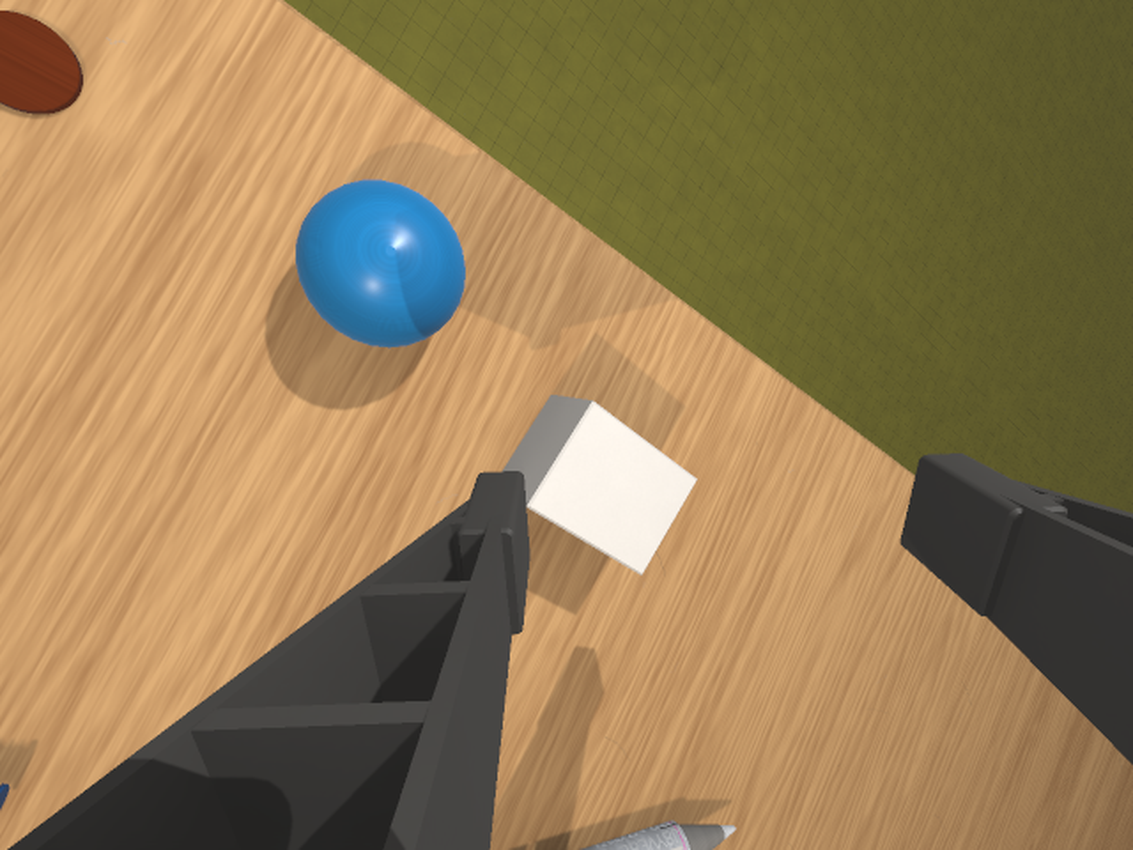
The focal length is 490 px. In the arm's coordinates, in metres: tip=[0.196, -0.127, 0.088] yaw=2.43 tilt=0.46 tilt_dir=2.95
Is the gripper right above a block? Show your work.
Block: pixel (601, 480)
Where the gripper would land: (594, 460)
Gap right in the image ≈ 0.002 m
Gap up in the image ≈ -0.006 m
Image right, in the arm's axes = (cos(yaw), sin(yaw)) = (cos(2.43), sin(2.43)) = (-0.757, 0.653)
Image up, in the arm's axes = (-sin(yaw), cos(yaw)) = (-0.653, -0.757)
Move = gap right × image right + gap up × image up = 0.002 × (-0.757, 0.653) + (-0.006) × (-0.653, -0.757) = (0.002, 0.006) m
New position = tip + move = (0.196, -0.127) + (0.002, 0.006) = (0.198, -0.121) m
Length of the move = √(0.002² + 0.006²) = 0.006 m
Lined up (within 0.02 m)? 0.006 < 0.02, so yes
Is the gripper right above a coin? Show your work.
Coin: pixel (36, 66)
Where the gripper would land: (594, 460)
Gap right in the image ≈ -0.118 m
Gap up in the image ≈ 0.097 m
Image right, in the arm's axes = (cos(yaw), sin(yaw)) = (cos(2.43), sin(2.43)) = (-0.757, 0.653)
Image up, in the arm's axes = (-sin(yaw), cos(yaw)) = (-0.653, -0.757)
Move = gap right × image right + gap up × image up = -0.118 × (-0.757, 0.653) + 0.097 × (-0.653, -0.757) = (0.026, -0.150) m
New position = tip + move = (0.196, -0.127) + (0.026, -0.150) = (0.222, -0.277) m
Length of the move = √(0.026² + (-0.150)²) = 0.152 m
Lined up (within 0.02 m)? 0.152 ≥ 0.02, so no
